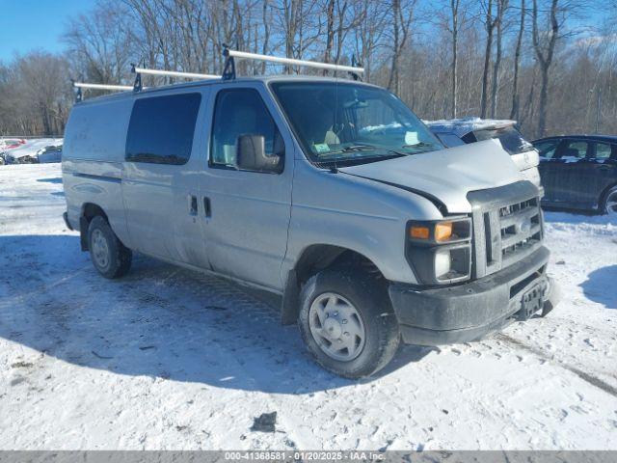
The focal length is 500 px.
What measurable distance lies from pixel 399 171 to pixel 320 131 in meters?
0.78

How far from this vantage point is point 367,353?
11.5ft

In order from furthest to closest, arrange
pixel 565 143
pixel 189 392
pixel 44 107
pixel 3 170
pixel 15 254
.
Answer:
pixel 44 107 → pixel 3 170 → pixel 565 143 → pixel 15 254 → pixel 189 392

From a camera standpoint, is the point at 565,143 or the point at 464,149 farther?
the point at 565,143

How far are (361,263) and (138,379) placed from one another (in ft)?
6.23

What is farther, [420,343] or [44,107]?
[44,107]

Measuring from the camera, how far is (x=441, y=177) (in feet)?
11.2

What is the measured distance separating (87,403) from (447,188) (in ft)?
9.42

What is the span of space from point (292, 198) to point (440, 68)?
39764 mm

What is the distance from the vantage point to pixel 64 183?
22.6 feet

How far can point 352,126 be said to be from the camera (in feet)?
13.5

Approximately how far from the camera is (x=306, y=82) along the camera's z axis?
169 inches

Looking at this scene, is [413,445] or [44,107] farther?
[44,107]

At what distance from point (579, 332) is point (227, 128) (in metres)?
3.55

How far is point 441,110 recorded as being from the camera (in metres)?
45.2

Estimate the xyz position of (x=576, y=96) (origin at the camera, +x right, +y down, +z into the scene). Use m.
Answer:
(18.31, -9.20, 33.94)

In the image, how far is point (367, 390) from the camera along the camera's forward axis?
3.56 m

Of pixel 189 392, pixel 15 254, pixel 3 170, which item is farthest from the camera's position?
pixel 3 170

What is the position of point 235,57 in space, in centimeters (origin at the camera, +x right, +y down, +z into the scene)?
(-64, -152, 434)

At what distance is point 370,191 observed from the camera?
3.28m

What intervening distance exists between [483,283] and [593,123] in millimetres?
30809

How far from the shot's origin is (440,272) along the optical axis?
3.15 meters

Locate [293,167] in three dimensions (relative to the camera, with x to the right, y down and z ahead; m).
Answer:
(-0.11, -0.48, 3.71)
